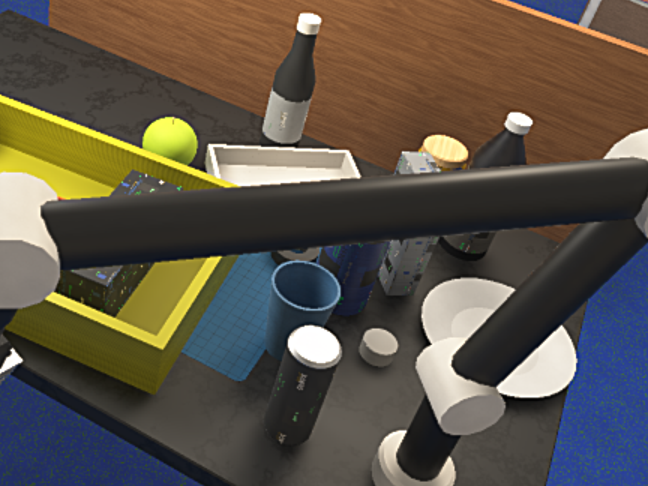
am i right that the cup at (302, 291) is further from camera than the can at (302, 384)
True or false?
True.
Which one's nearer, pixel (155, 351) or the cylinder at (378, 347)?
Pixel (155, 351).
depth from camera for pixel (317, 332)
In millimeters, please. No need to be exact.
About 814 mm.
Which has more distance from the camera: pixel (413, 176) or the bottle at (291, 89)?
The bottle at (291, 89).
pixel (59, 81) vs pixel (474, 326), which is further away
Pixel (59, 81).
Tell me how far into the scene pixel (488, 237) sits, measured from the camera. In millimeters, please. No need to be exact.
About 1156 mm.
